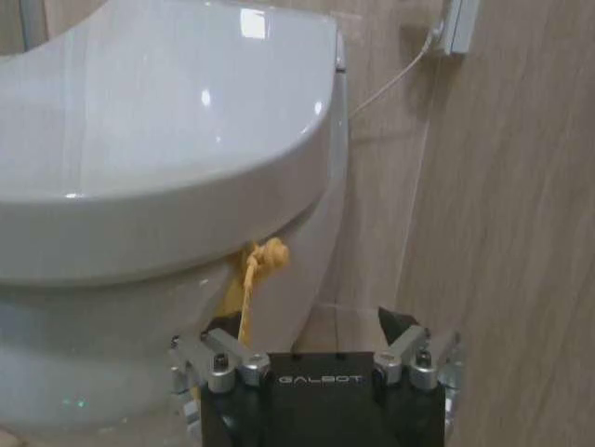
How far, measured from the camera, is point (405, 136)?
2.463ft

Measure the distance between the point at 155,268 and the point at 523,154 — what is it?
466 millimetres

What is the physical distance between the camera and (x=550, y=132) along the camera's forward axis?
0.371 metres

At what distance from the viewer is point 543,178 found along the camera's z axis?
37.2cm

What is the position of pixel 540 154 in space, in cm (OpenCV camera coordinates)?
(30.2, -7.1, 38.2)

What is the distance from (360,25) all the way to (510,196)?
0.473 metres

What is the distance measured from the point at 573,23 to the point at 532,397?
0.334m

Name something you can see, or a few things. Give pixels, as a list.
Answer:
- yellow tie (256, 270)

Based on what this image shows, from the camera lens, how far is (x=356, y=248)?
0.802m

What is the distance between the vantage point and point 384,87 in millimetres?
731

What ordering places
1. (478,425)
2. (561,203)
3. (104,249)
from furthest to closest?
(478,425), (561,203), (104,249)

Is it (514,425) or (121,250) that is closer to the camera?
(121,250)

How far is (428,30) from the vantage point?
28.00 inches

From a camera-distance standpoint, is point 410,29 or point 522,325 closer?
point 522,325

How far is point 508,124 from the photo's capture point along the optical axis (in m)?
0.451

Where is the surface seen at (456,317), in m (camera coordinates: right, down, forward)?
(0.267, 0.115, 0.524)

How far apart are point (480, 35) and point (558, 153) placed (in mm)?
287

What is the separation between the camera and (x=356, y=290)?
2.685 ft
